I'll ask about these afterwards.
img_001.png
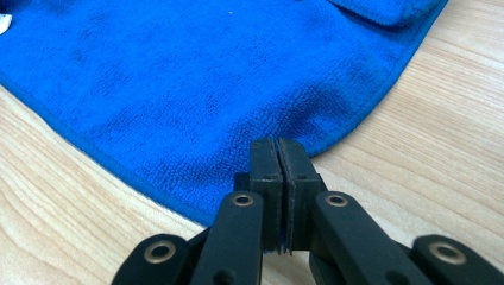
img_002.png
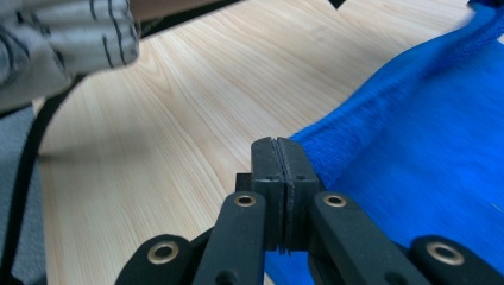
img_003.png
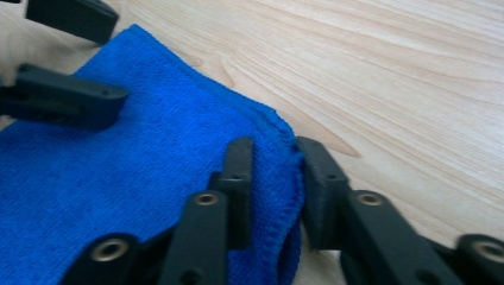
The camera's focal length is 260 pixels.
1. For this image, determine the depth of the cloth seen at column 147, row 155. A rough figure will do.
10 cm.
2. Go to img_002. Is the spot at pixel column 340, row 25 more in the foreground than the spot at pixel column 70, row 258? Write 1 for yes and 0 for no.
0
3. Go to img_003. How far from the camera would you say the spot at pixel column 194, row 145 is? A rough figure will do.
10 cm.
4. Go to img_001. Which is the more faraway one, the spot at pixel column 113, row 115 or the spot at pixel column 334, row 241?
The spot at pixel column 113, row 115.
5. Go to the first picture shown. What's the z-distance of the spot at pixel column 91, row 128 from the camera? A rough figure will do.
14 cm.
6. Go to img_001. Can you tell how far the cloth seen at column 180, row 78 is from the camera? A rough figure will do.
15 cm.
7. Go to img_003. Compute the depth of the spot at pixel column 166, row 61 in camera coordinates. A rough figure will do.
13 cm.
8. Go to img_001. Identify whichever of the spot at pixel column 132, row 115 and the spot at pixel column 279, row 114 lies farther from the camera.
The spot at pixel column 132, row 115.
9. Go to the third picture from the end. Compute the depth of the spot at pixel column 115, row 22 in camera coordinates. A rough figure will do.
18 cm.
